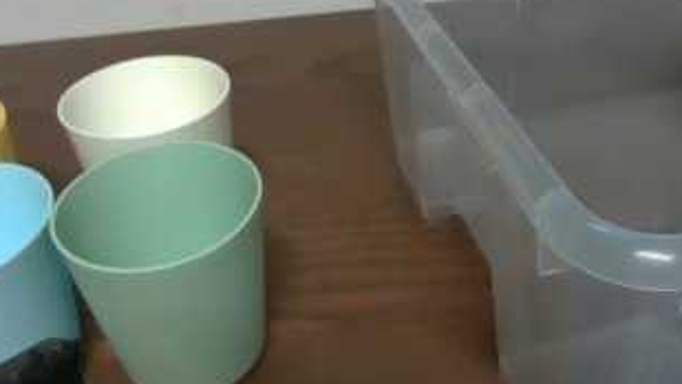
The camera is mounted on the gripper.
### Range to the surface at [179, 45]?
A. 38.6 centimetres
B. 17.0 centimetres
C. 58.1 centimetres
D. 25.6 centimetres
C

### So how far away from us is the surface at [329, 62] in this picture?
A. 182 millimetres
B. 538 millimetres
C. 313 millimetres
B

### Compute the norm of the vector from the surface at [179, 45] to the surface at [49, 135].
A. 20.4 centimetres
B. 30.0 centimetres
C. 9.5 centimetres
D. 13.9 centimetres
D

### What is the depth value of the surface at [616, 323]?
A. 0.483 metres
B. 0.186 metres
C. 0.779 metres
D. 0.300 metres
B

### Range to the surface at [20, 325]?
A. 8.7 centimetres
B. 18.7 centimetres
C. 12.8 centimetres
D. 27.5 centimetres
D

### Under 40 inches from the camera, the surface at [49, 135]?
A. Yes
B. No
A

